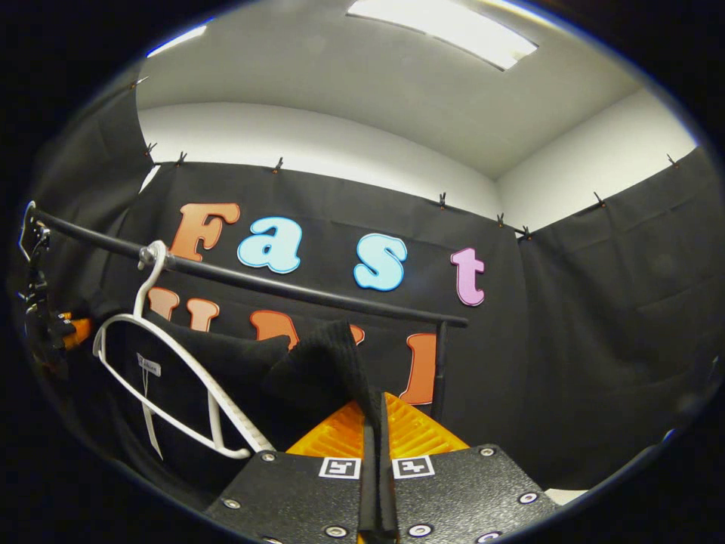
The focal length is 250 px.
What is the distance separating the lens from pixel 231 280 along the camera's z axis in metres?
0.227

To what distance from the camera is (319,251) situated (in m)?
0.884

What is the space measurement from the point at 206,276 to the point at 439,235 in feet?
3.230

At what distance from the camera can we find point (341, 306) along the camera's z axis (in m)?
0.283

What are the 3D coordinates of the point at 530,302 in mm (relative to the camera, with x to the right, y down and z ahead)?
(880, 177, 1032)

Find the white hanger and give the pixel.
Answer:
(187,377)

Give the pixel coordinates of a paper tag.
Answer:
(149, 434)

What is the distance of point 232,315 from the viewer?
0.736m

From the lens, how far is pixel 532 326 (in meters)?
0.972

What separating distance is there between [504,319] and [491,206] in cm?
166.9

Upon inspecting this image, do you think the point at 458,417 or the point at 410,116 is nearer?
the point at 458,417

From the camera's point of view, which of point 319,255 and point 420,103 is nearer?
point 319,255

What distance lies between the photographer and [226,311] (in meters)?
0.734

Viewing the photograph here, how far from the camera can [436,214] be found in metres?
1.083

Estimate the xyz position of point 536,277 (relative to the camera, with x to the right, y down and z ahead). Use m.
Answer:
(0.928, 0.028, 1.044)

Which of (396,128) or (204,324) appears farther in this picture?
(396,128)

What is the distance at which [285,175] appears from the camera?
3.198 feet

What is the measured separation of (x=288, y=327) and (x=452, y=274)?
2.273 feet

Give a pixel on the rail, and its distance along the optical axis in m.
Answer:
[245,279], 0.233 m

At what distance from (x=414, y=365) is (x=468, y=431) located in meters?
0.454
